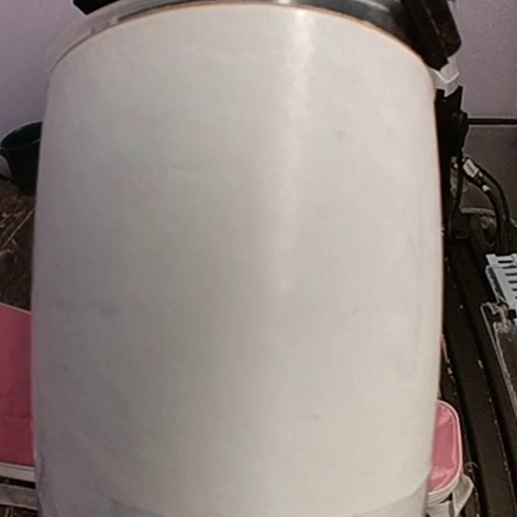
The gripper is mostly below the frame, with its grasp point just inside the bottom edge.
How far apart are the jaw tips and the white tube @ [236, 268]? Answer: 7.2 centimetres
